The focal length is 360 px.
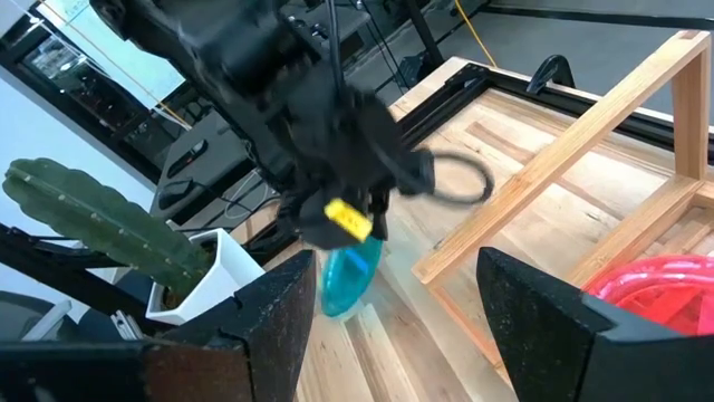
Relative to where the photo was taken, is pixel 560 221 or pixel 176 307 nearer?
pixel 560 221

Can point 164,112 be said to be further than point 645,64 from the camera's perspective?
Yes

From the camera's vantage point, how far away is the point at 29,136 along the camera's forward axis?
2721 mm

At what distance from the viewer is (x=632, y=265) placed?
12.23 inches

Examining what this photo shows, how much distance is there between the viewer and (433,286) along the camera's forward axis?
0.761 ft

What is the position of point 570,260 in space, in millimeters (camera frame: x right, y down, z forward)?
(209, 59, 362)

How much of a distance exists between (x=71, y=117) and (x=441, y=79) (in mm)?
3533

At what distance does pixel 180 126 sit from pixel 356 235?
3.40 metres

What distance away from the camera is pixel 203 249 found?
507mm

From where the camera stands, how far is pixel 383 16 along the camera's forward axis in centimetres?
340.9

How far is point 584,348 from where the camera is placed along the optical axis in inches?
2.41

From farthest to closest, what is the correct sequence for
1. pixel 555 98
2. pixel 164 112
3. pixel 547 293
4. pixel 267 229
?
pixel 164 112
pixel 267 229
pixel 555 98
pixel 547 293

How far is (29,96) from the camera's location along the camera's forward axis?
2.82m

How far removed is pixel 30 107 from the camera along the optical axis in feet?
9.14

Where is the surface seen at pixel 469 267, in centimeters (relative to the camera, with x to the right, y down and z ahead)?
(12.3, 7.7, 42.2)

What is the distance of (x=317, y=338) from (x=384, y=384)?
12.4cm

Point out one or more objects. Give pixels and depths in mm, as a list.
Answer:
- pink plate (658, 284): 299 mm

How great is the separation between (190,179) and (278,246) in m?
0.48
